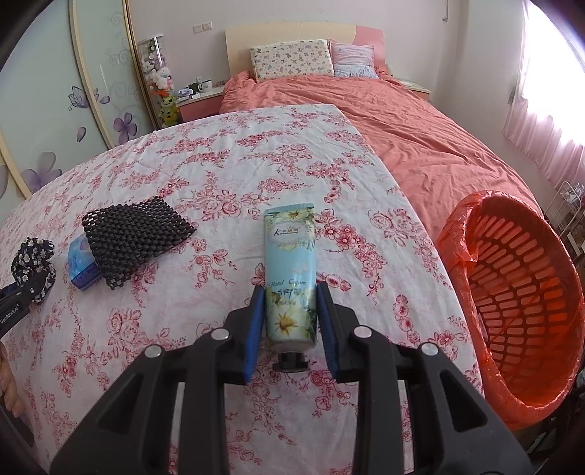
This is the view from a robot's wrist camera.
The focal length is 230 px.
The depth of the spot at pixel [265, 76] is 145 cm.
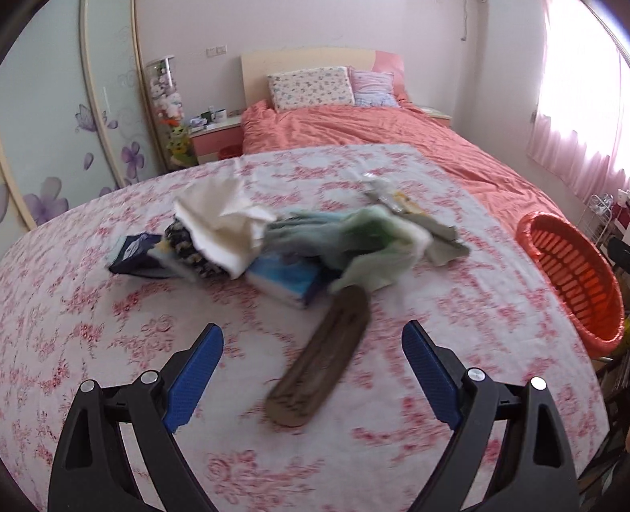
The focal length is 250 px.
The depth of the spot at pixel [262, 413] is 13 cm.
